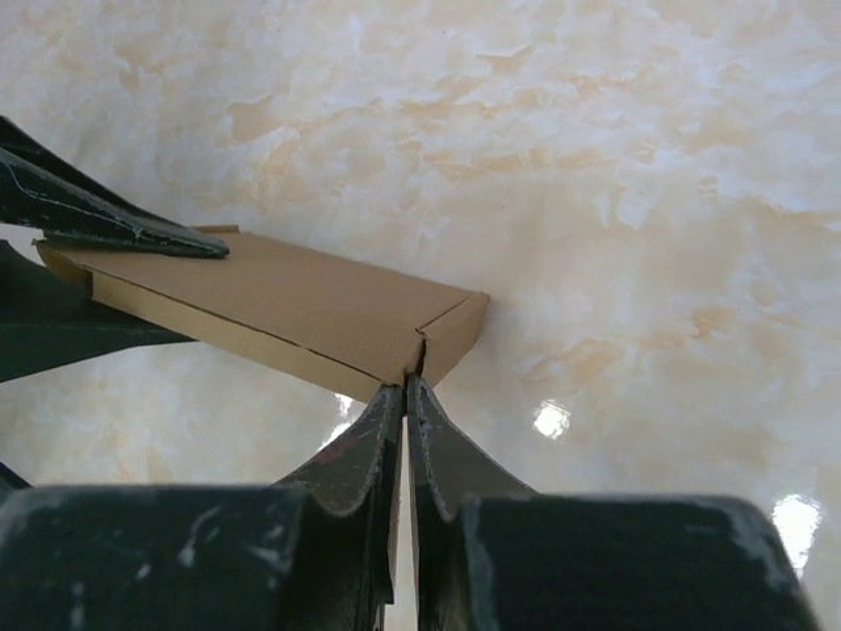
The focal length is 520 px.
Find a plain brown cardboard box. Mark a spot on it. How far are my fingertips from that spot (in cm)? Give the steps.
Where the fingertips would meet: at (407, 389), depth ≈ 14.9 cm
Plain brown cardboard box: at (346, 325), depth ≈ 15.7 cm
Forward = object depth - fingertip depth = 15.7 - 14.9 = 0.8 cm
Right of the fingertips ≈ -1.9 cm
Down from the fingertips ≈ -1.8 cm
Distance = √(forward² + right² + down²) = √(0.8² + (-1.9)² + (-1.8)²) = 2.7 cm
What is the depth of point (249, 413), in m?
0.257
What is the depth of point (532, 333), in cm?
22.1
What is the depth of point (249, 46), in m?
0.313
